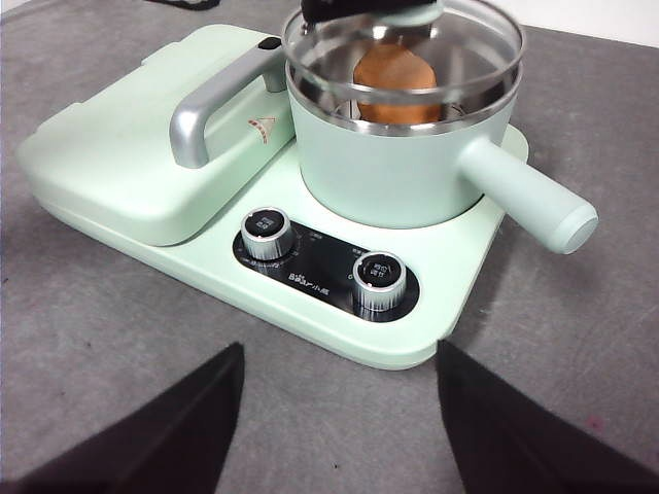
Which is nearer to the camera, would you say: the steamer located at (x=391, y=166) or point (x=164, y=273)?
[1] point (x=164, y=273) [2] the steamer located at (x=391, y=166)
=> 2
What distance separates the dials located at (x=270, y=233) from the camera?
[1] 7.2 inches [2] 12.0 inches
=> 2
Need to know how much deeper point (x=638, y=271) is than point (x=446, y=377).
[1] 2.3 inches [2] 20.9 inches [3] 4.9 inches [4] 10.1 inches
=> 4
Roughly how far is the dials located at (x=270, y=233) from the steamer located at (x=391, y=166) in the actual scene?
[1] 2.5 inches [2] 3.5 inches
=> 2
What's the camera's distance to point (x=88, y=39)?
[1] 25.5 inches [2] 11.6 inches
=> 1
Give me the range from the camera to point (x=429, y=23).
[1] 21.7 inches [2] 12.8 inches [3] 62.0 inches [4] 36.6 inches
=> 2
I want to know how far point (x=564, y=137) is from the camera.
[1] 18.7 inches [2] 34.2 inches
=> 1
